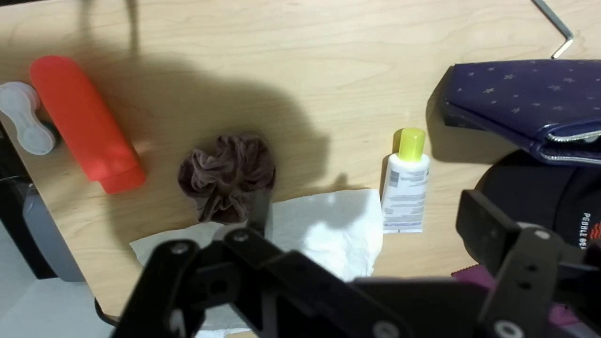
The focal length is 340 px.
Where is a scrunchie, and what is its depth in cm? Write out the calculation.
Pixel: (227, 176)
Edge pixels: (194, 200), (273, 158)
Size in the image = sqrt((273 - 194)^2 + (200 - 158)^2) = 89 px
Physical size ≈ 8.6 cm
Depth = focal length * physical size / size in the image = 340 * 8.6 / 89 = 32.9 cm
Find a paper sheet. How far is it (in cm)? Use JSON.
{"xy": [328, 225], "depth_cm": 37.7}
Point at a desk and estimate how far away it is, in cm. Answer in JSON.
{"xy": [328, 61], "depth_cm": 30.7}
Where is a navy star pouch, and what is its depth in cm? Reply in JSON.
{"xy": [520, 94], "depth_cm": 25.1}
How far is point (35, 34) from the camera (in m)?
0.289
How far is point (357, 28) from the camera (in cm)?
29.6
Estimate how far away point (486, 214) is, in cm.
13.7
